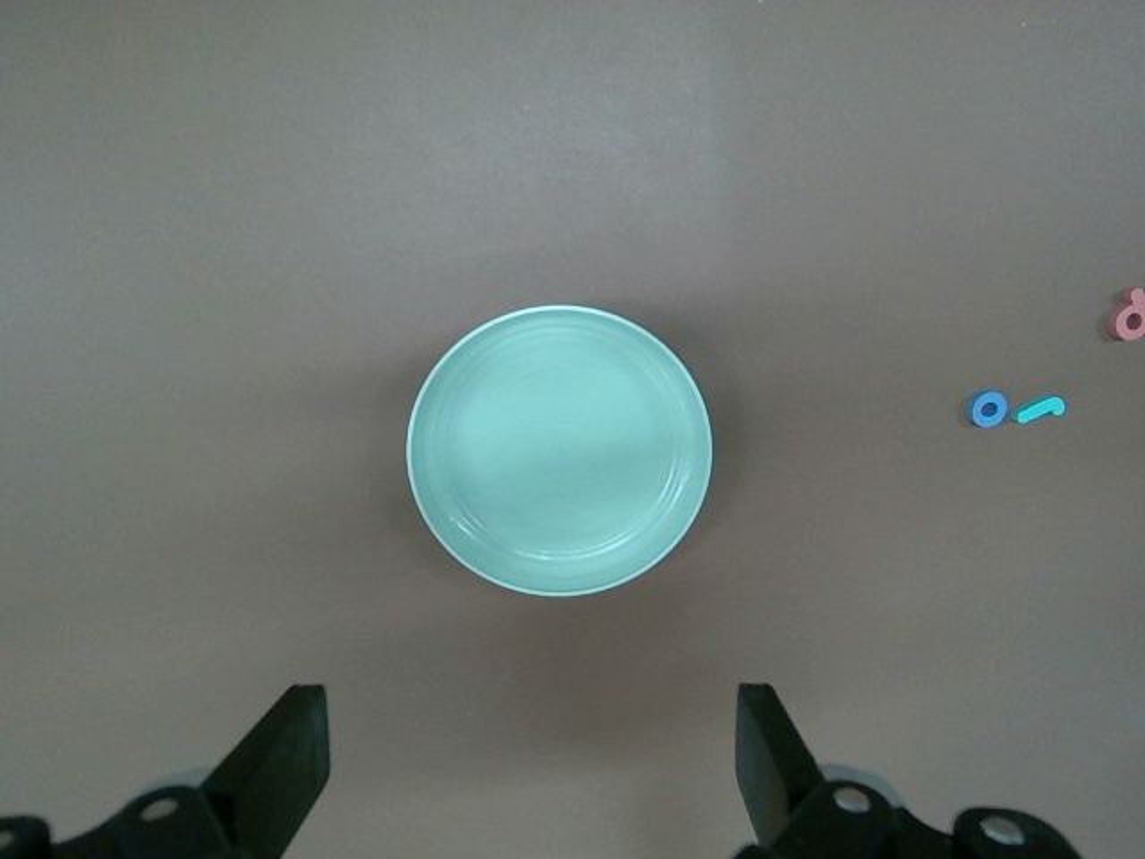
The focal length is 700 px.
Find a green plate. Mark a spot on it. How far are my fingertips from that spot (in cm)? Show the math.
Where the fingertips would meet: at (534, 699), depth: about 16.4 cm
Green plate: at (559, 448), depth: about 47.2 cm
Forward = object depth - fingertip depth = 47.2 - 16.4 = 30.8 cm
Right of the fingertips: about -0.3 cm
Down from the fingertips: about -5.5 cm
Straight-line distance = sqrt(forward^2 + right^2 + down^2) = sqrt(30.8^2 + (-0.3)^2 + (-5.5)^2) = 31.3 cm
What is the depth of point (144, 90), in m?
0.408
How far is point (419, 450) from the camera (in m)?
0.455
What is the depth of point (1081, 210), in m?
0.446
